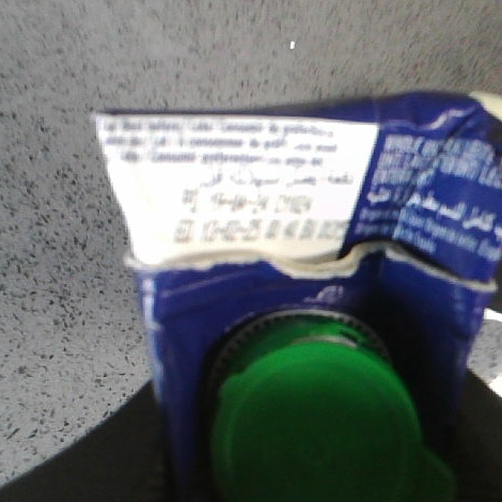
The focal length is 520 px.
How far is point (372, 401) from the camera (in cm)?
7.5
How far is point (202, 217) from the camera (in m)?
0.071
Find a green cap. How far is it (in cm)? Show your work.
Location: (317, 422)
Edges: (216, 410), (414, 410)
Span in the image = 414 - 216 = 198 px
Real span: about 2.9 cm
Distance = focal length * real span / span in the image = 520 * 2.9 / 198 = 7.6 cm
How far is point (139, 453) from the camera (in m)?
0.071
